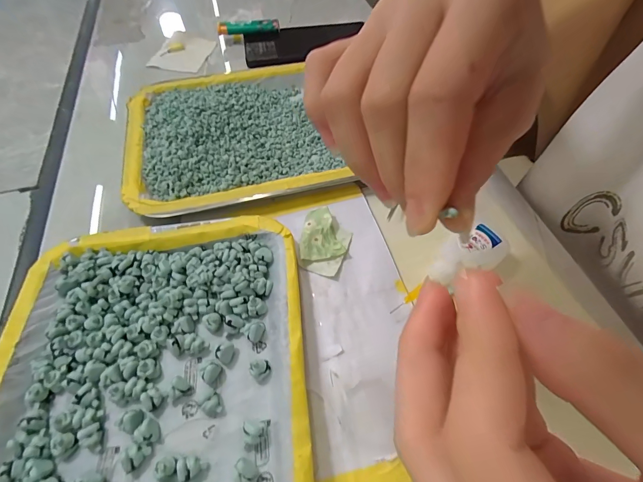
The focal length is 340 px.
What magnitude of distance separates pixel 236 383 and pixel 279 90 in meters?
0.31

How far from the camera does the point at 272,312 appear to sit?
8.71 inches

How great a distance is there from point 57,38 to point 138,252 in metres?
0.41

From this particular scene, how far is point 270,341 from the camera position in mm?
214

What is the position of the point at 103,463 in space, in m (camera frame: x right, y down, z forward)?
(-0.119, 0.122, 0.183)

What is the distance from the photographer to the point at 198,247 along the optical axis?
249 millimetres

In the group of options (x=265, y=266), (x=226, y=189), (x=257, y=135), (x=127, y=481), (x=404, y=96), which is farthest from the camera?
(x=257, y=135)

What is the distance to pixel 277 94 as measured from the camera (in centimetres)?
37.6

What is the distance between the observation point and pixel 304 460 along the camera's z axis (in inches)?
6.54

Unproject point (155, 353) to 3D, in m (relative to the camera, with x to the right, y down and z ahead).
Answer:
(-0.105, 0.072, 0.213)

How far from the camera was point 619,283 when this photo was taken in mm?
247

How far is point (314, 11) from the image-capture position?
554mm

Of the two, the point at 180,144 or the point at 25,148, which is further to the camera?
the point at 25,148

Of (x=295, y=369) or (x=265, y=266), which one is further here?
(x=265, y=266)

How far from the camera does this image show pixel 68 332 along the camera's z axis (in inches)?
8.67

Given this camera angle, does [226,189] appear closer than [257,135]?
Yes

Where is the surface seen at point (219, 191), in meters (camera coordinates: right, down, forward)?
(-0.084, -0.041, 0.278)

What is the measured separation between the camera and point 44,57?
0.43 meters

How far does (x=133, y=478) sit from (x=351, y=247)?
0.628 feet

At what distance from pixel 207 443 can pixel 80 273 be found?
143 mm

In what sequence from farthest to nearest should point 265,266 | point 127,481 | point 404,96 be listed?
1. point 265,266
2. point 127,481
3. point 404,96

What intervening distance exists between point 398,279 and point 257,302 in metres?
0.10

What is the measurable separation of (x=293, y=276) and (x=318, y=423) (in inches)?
3.48
